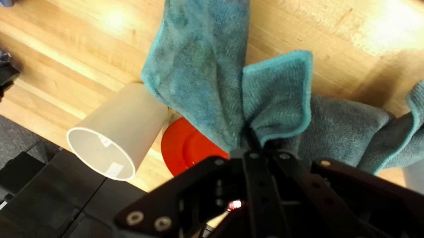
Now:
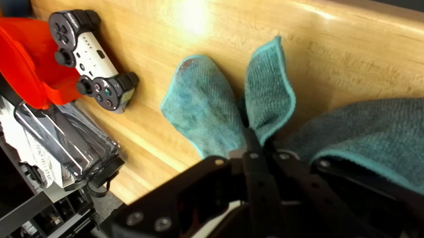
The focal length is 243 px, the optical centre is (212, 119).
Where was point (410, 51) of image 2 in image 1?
out of view
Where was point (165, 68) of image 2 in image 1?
out of view
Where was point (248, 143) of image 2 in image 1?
on the gripper
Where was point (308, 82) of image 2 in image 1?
out of view
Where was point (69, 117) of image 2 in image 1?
out of view
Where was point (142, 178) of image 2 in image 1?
[43, 92]
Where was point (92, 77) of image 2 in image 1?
out of view
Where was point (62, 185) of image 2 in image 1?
out of view
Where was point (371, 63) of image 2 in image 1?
out of view
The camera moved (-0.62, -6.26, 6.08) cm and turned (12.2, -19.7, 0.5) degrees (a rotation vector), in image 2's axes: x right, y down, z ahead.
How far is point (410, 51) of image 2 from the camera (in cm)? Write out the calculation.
In image 1: out of view, so can't triangulate
Depth by eye: about 15.0 cm
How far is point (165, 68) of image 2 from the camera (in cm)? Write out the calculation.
In image 1: out of view, so can't triangulate
Depth by eye: about 28.7 cm
